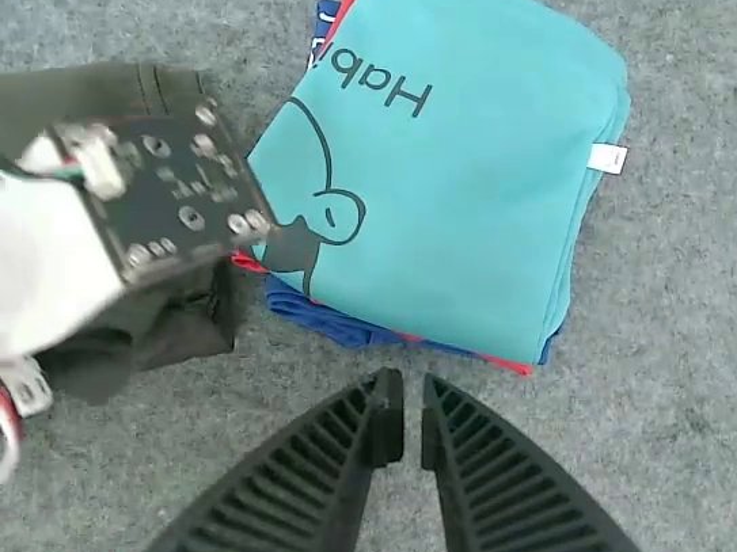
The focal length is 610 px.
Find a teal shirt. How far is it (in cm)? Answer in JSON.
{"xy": [462, 166], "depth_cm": 25.7}
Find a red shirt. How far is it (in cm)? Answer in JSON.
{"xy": [348, 3], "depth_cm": 29.1}
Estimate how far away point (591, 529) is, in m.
0.088
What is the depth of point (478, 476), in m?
0.100
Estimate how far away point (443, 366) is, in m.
0.308
